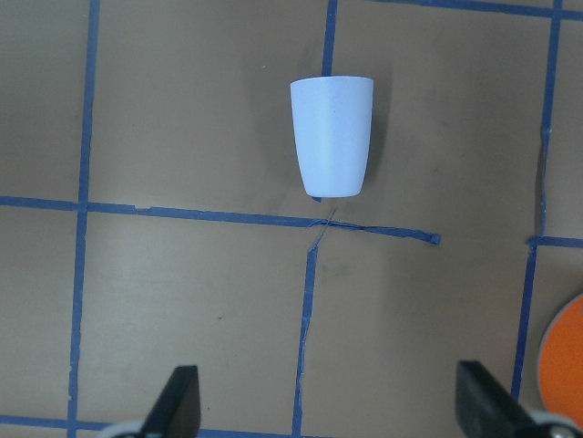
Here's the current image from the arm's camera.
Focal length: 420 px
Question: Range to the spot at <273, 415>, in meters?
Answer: Estimated at 0.464 m.

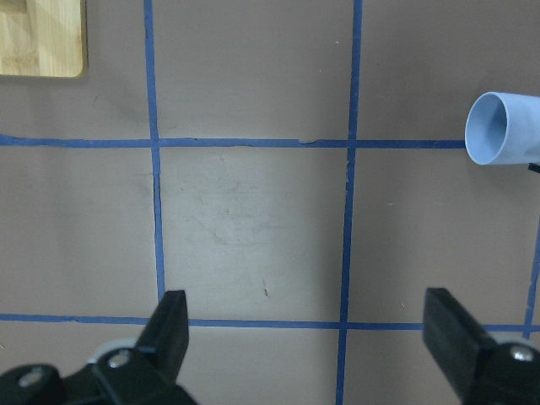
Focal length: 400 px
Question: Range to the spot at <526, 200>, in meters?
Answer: Estimated at 0.484 m.

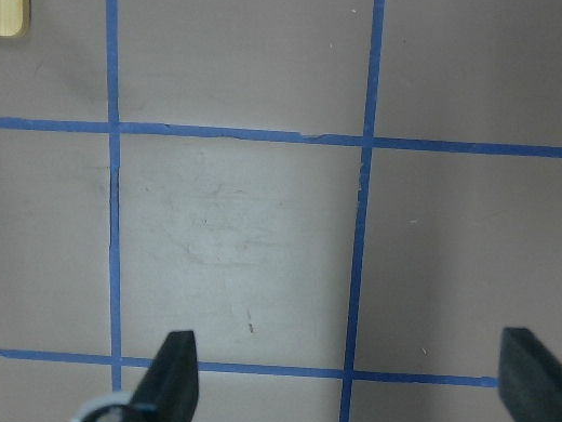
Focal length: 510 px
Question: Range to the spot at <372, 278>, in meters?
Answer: Estimated at 0.497 m.

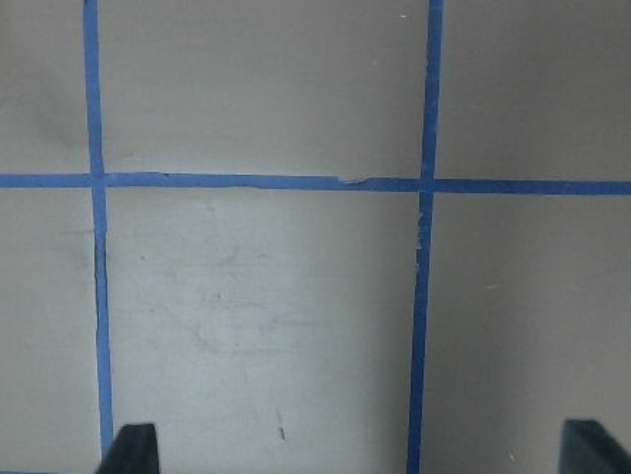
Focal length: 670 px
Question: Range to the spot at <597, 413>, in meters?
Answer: Estimated at 0.504 m.

